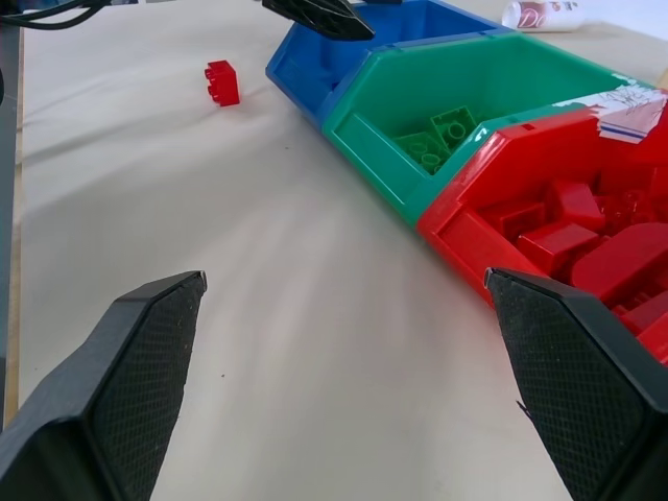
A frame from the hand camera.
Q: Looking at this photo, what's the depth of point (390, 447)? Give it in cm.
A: 17.4 centimeters
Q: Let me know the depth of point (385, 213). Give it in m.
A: 0.283 meters
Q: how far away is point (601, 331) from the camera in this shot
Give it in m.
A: 0.067 meters
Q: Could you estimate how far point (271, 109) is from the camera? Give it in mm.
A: 394 millimeters
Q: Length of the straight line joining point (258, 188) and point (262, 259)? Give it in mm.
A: 72 millimeters
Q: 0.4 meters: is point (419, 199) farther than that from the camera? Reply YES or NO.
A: NO
